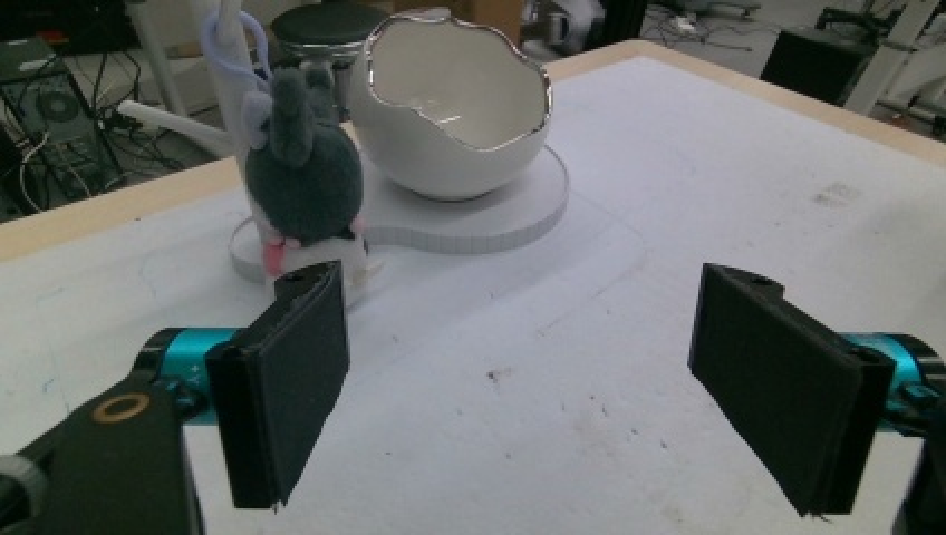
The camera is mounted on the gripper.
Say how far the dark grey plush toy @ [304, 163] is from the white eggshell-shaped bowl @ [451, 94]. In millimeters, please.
around 181 mm
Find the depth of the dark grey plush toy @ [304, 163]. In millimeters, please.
around 221 mm
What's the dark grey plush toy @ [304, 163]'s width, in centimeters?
around 5.1 cm
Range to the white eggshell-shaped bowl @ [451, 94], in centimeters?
around 36.9 cm
